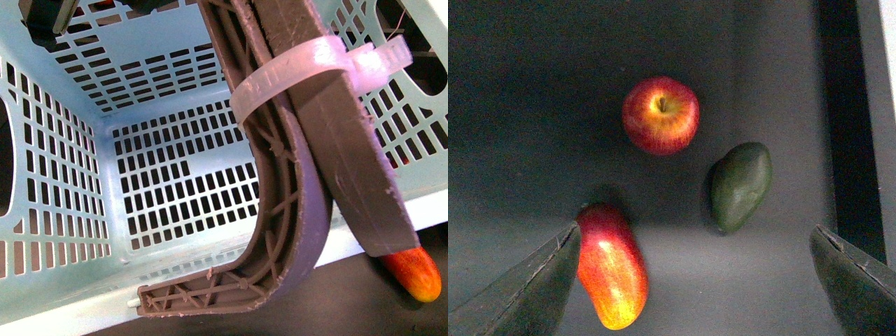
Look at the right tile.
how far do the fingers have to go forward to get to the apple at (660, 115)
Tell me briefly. 7.6 inches forward.
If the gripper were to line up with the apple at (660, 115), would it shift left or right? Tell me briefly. Easy: left.
